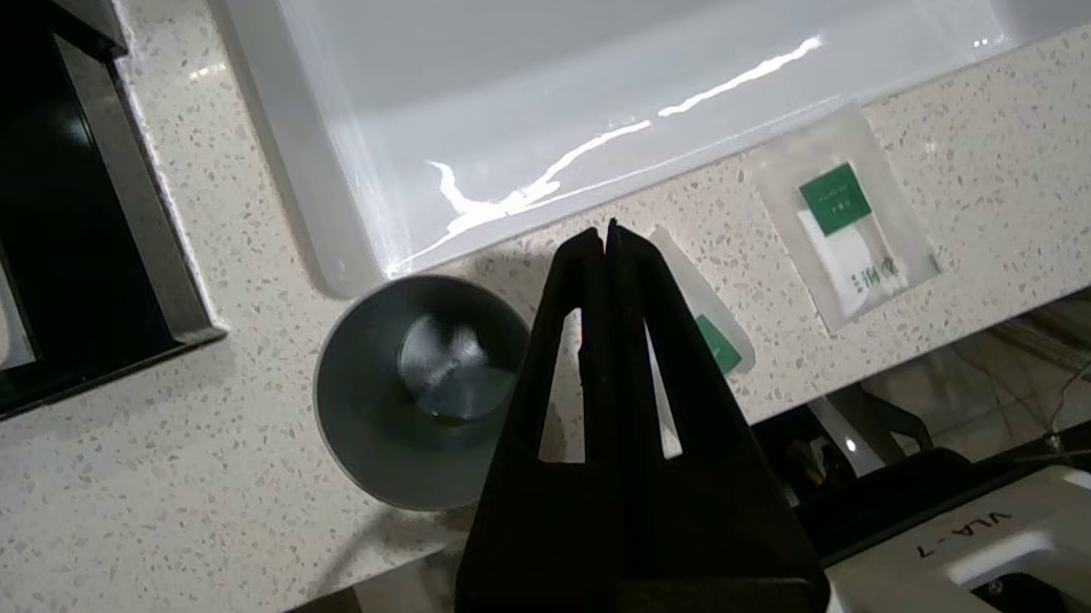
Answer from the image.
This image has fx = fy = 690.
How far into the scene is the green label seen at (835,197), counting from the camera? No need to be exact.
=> About 34 cm
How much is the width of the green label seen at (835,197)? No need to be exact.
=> About 3 cm
